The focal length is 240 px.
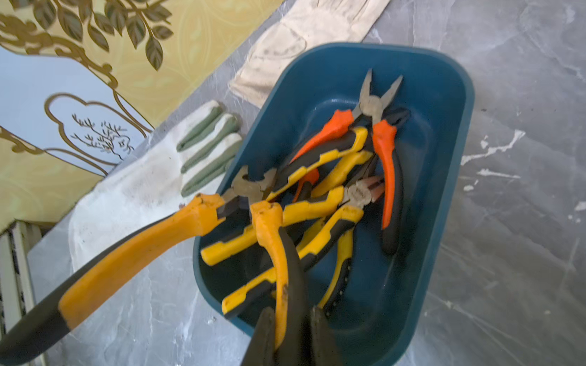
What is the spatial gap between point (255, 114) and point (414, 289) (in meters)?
0.25

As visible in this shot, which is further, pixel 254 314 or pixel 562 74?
pixel 562 74

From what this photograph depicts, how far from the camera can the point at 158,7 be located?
321 millimetres

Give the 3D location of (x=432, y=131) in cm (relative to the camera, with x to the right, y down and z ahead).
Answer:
(13.7, -4.7, 23.8)

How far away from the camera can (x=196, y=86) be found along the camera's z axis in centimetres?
40.8

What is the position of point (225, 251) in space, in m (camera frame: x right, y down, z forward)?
(-0.046, 0.044, 0.161)

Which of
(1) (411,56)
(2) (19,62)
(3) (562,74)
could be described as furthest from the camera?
(2) (19,62)

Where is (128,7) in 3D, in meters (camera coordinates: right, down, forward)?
(-0.212, -0.210, 0.302)

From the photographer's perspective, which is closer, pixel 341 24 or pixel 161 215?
pixel 161 215

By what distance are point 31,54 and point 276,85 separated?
29.5 cm

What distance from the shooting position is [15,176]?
1.035ft

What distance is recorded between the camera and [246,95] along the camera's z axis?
0.33m

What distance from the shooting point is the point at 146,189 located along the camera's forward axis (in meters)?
0.29

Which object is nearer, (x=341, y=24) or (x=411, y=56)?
(x=411, y=56)

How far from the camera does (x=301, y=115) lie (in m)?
0.27

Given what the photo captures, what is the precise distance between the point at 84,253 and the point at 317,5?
0.44 metres

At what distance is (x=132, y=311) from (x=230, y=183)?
179mm

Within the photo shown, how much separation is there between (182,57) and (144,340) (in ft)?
1.18

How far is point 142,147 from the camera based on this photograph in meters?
0.35

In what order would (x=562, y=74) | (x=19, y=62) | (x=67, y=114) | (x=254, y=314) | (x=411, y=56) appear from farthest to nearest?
1. (x=67, y=114)
2. (x=19, y=62)
3. (x=562, y=74)
4. (x=411, y=56)
5. (x=254, y=314)

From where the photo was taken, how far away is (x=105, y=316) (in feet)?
0.83

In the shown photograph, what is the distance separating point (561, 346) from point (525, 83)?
0.21 metres

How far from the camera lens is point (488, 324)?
0.572ft
